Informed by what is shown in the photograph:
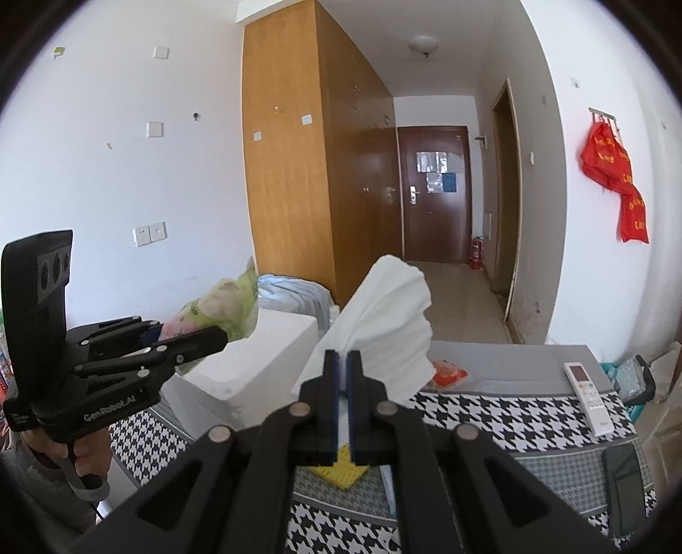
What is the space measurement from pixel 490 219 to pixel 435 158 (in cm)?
122.4

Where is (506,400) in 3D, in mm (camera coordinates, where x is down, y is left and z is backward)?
(182, -271, -339)

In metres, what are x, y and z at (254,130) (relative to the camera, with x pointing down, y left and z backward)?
(-1.023, 0.556, -1.380)

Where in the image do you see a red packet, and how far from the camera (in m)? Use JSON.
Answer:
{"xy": [448, 371], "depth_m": 0.403}

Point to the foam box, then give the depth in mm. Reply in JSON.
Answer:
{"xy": [264, 354], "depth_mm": 263}

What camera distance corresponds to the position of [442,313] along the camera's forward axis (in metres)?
2.24

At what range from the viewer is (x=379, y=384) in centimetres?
9.5

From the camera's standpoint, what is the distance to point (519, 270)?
1.67 meters

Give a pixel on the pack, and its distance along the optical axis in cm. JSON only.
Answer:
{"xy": [222, 305], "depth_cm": 16.2}

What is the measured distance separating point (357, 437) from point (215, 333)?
0.13 meters

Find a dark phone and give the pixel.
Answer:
[625, 477]

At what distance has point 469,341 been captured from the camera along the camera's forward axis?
5.823 feet

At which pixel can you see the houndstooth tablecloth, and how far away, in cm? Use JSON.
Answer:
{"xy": [503, 414], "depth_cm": 31.5}

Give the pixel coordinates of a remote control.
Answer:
(586, 394)

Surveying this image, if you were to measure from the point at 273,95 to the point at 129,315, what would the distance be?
147.5 cm

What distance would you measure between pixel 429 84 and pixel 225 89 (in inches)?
105.71

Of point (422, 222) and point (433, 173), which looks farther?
point (422, 222)

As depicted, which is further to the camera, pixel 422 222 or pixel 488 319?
pixel 422 222

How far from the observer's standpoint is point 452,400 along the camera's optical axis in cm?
36.7

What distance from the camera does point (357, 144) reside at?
5.828 ft

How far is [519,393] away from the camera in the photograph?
0.34 metres

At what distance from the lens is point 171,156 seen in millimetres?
985

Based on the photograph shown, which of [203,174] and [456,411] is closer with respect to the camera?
[456,411]
